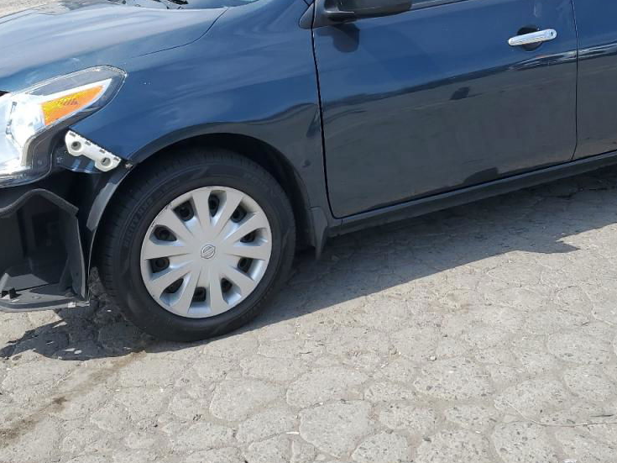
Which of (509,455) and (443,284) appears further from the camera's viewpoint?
(443,284)

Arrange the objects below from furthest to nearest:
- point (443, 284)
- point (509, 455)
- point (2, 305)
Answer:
point (443, 284) → point (2, 305) → point (509, 455)

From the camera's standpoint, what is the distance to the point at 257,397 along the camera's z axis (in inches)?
121

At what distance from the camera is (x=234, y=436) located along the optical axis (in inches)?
112

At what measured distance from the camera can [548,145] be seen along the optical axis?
4.04m

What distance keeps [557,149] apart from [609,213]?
691 millimetres

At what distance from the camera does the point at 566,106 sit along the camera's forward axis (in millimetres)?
3990

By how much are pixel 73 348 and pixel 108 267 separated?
0.48 meters

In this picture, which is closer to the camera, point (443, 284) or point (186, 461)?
point (186, 461)

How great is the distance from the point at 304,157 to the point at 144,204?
65 cm

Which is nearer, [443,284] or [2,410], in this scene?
[2,410]

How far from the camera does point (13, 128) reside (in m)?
3.11

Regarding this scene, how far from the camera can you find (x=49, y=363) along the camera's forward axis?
3380mm

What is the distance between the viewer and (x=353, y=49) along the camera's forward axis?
11.4ft

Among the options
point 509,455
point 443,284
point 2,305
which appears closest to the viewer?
point 509,455

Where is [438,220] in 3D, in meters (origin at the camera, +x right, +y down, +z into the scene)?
(0.68, -0.06, 4.59)

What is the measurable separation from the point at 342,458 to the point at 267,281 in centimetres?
97

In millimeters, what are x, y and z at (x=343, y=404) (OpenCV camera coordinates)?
(120, 579, 2989)

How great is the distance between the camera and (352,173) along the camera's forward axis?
3572 millimetres

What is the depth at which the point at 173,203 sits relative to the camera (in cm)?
323

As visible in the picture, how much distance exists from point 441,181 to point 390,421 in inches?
50.6

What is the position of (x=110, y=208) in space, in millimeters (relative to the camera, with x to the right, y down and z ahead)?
(-705, -83, 3189)

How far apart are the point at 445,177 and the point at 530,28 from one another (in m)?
0.78
